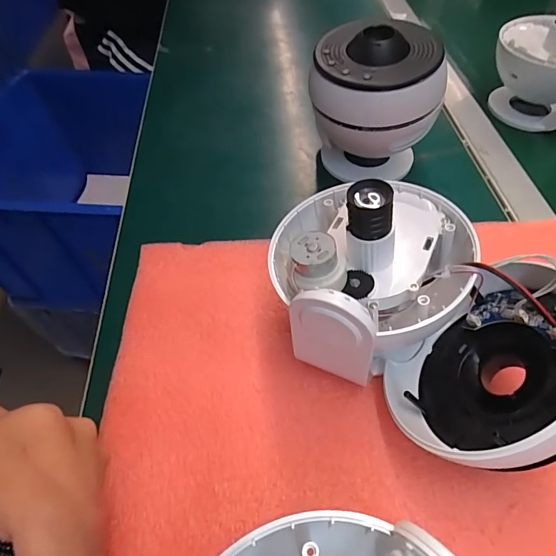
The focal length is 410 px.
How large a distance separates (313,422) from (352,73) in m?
0.26

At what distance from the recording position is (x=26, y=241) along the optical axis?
0.72 metres

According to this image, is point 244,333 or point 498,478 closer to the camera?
point 498,478

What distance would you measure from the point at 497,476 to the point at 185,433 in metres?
0.18

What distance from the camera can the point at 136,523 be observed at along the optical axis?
0.733ft

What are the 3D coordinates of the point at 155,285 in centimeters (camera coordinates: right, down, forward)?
(-9.2, 0.6, 32.1)

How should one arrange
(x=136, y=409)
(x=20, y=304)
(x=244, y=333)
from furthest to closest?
(x=20, y=304)
(x=244, y=333)
(x=136, y=409)

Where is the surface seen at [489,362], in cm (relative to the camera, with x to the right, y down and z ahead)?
(12.7, 5.1, 23.3)

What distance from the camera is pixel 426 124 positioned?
1.085 feet

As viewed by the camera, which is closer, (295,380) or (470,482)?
(470,482)

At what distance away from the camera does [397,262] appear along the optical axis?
235mm

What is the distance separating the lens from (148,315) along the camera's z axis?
0.990ft

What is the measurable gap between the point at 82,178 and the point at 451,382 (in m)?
1.09

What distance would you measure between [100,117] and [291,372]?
894 mm

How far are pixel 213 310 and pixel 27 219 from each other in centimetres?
52.5

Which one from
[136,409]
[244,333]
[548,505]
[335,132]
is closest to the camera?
[548,505]

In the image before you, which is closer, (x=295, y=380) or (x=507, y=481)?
(x=507, y=481)

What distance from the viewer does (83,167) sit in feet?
3.50

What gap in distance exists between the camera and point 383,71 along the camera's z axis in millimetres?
305

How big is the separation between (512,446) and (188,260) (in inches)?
10.10

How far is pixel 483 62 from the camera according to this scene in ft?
3.03

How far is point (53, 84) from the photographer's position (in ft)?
3.07

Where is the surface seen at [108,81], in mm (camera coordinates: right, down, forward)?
(-360, -421, 914)
